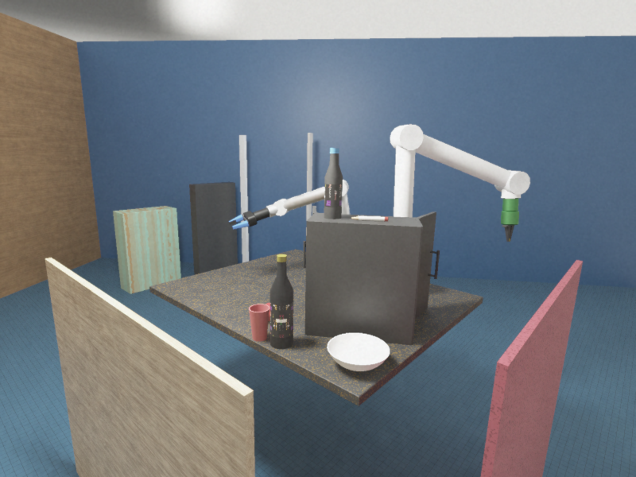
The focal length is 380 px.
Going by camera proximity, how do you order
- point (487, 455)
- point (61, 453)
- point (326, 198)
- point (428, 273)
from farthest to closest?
1. point (61, 453)
2. point (428, 273)
3. point (326, 198)
4. point (487, 455)

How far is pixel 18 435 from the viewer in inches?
72.18

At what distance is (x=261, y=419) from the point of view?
1.98 m

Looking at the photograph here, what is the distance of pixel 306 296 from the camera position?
127.7 cm

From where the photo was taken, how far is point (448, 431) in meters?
1.92

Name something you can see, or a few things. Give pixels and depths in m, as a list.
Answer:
- bottle [281, 308]: 1.178 m
- cup [259, 321]: 1.232 m
- bowl [358, 351]: 1.191 m

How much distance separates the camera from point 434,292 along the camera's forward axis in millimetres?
1735

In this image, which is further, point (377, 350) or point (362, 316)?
point (362, 316)

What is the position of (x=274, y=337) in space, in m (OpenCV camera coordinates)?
(-0.138, 0.316, 1.206)

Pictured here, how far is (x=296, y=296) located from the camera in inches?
64.70

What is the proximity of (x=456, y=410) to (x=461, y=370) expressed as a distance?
42.6cm

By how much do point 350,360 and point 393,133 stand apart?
0.94 meters

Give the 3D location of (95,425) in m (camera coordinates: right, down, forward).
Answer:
(-0.781, 0.656, 1.322)

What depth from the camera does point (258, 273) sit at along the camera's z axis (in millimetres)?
1949

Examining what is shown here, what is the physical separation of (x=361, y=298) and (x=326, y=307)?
0.402 ft

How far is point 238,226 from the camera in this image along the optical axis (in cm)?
169.3

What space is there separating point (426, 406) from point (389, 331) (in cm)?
111.9

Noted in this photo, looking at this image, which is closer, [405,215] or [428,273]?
[428,273]
